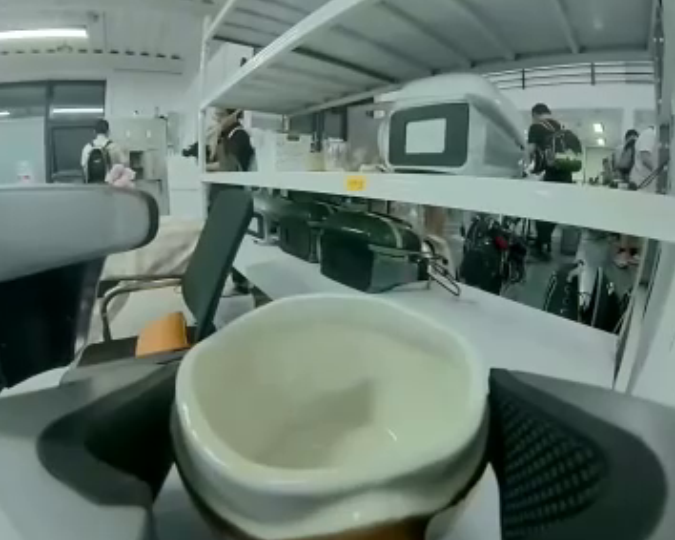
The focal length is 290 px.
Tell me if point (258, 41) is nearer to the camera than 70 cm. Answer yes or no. No.
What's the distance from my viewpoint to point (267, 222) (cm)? Maybe 146 cm.
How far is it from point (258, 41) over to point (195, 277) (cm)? approx 147 cm
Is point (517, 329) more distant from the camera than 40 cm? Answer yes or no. Yes.
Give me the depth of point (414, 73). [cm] It's about 92 cm away.
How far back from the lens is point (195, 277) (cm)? Somewhere near 83 cm.
